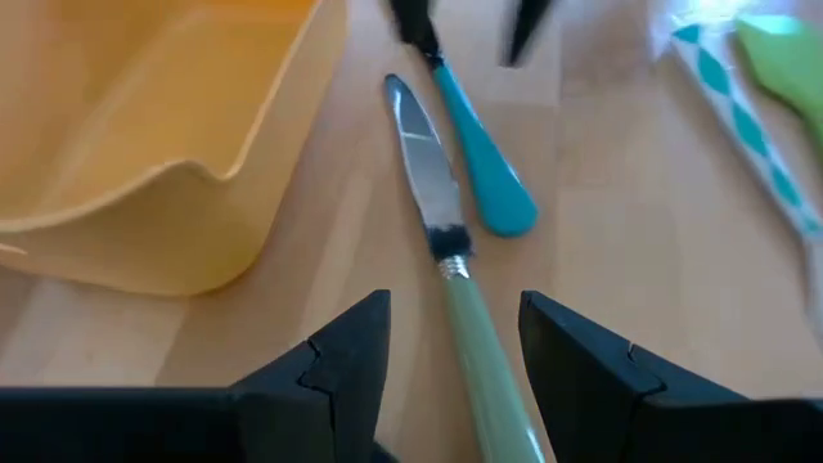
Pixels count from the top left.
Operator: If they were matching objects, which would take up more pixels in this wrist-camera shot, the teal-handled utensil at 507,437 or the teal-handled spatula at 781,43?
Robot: The teal-handled utensil
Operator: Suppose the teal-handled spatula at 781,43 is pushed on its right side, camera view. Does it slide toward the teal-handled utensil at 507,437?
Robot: Yes
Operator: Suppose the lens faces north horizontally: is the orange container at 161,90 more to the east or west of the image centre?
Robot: West
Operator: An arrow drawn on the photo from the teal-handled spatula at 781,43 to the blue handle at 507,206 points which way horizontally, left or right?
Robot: Left
